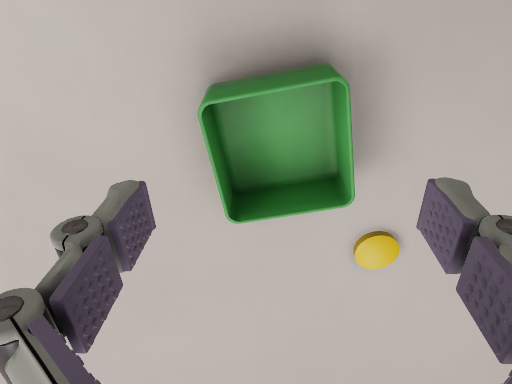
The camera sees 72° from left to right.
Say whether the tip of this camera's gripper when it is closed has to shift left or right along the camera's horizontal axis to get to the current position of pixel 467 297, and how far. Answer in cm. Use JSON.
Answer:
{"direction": "right", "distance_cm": 5.2}

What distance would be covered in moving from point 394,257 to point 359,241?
0.126ft

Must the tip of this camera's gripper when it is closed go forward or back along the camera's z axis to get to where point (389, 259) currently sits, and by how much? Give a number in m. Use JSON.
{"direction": "forward", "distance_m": 0.206}

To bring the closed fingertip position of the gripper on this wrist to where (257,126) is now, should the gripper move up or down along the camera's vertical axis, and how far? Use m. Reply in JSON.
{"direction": "up", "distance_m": 0.057}

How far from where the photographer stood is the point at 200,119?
9.12 inches

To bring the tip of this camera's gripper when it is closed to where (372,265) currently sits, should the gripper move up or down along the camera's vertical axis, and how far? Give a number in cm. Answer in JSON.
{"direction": "down", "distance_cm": 6.9}

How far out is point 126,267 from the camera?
123mm

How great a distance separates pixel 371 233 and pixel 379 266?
3.7 cm

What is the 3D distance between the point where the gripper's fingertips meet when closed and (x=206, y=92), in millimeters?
141

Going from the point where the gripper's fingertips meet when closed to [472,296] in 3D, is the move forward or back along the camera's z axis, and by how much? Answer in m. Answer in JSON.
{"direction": "back", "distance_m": 0.037}

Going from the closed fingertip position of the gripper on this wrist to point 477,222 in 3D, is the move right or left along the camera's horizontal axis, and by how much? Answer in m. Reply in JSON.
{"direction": "right", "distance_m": 0.057}

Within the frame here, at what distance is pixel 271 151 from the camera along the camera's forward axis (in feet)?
0.968

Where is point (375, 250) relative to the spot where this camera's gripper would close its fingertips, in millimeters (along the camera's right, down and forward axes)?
(105, 53, 200)

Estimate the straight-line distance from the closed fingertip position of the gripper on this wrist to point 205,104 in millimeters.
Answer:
115

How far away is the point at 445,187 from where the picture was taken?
0.399 feet

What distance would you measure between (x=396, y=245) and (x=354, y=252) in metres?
0.040

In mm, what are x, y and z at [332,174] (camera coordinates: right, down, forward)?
(67, -15, 305)

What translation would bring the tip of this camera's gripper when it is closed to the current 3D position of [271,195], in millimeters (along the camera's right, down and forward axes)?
(2, -1, 159)

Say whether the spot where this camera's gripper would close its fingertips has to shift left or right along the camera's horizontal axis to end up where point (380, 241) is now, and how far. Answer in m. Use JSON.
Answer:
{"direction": "right", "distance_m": 0.109}

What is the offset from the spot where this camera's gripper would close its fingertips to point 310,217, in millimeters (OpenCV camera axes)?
(41, 20, 194)
